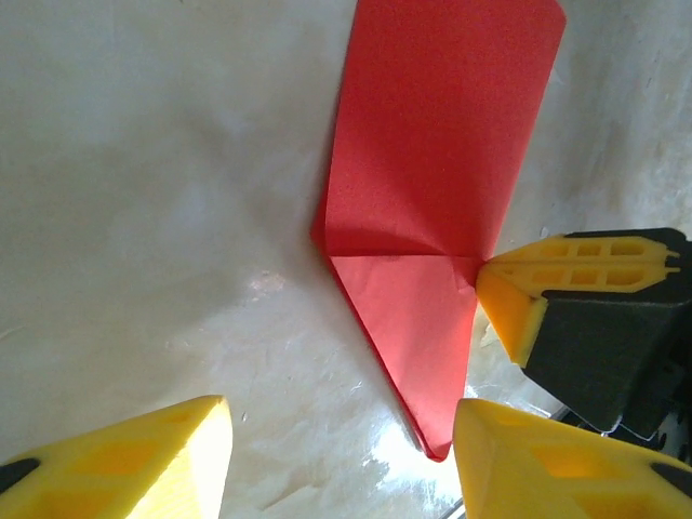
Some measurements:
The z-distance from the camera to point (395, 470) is 180 mm.
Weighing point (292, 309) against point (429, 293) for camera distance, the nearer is point (292, 309).
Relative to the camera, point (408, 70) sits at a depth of 122 mm.
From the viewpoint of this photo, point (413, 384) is 165 mm away.
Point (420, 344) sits 160 mm from the camera.
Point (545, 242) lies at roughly 173 mm from the camera.
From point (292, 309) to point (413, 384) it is 71 mm.
